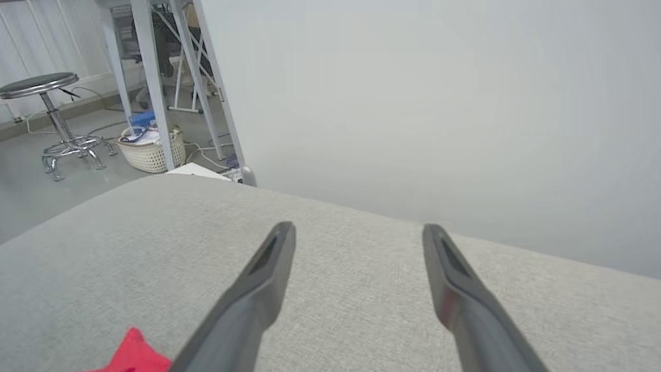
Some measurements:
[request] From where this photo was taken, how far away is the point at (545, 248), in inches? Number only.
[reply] 21.7
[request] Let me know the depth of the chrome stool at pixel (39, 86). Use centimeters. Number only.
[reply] 171.5
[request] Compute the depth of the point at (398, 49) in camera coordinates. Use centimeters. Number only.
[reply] 53.9
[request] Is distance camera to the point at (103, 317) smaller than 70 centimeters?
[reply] Yes
